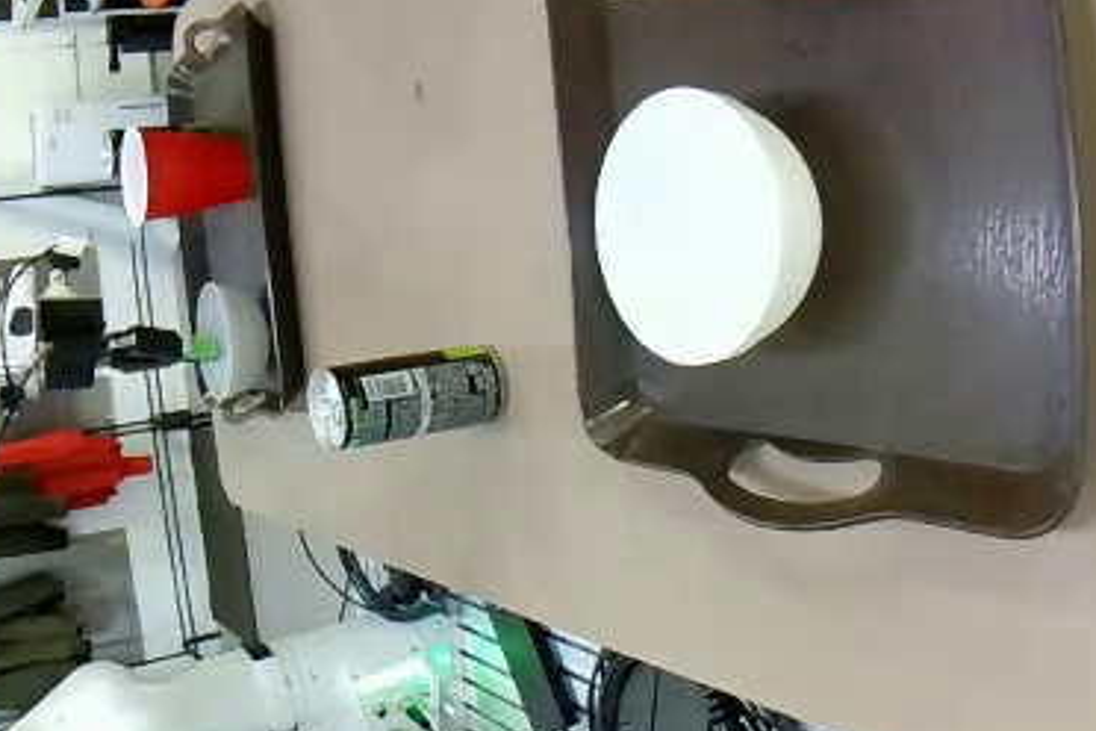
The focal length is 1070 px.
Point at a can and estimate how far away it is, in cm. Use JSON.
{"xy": [387, 399], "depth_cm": 62.6}
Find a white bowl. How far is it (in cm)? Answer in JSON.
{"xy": [708, 213], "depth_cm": 40.0}
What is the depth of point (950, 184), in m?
0.358
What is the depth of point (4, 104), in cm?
386.2
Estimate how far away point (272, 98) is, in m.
0.918
